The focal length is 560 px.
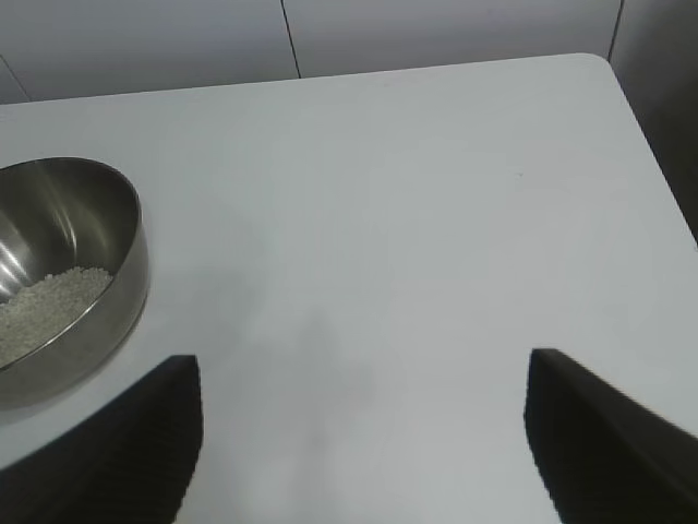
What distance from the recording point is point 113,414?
0.092 m

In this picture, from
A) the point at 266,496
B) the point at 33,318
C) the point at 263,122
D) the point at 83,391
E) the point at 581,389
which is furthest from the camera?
the point at 263,122

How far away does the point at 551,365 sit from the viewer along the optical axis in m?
0.108

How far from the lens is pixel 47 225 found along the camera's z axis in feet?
1.596

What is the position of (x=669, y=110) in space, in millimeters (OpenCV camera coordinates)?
(395, -174, 706)

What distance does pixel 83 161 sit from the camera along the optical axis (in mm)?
467

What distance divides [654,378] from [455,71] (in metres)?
0.415

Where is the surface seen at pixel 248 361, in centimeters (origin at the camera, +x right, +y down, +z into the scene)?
(-7.4, 7.9, 39.6)

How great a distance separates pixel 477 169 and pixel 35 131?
50.5cm

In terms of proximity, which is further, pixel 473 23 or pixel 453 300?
pixel 473 23

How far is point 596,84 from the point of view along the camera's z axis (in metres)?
0.596

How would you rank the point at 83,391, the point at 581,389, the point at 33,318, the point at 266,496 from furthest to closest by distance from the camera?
the point at 33,318 > the point at 83,391 > the point at 266,496 > the point at 581,389

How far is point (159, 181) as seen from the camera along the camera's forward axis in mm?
558

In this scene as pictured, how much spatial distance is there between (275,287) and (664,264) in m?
0.293

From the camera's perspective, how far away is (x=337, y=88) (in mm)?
651

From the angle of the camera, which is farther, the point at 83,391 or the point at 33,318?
the point at 33,318

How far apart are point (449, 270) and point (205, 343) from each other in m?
0.193

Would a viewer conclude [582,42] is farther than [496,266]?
Yes

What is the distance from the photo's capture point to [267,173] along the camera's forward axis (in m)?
0.549

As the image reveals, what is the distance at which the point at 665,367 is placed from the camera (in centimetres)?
35.9

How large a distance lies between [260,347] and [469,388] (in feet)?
0.489

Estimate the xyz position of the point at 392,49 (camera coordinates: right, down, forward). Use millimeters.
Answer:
(47, -241, 675)

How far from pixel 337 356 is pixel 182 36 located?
1.587ft
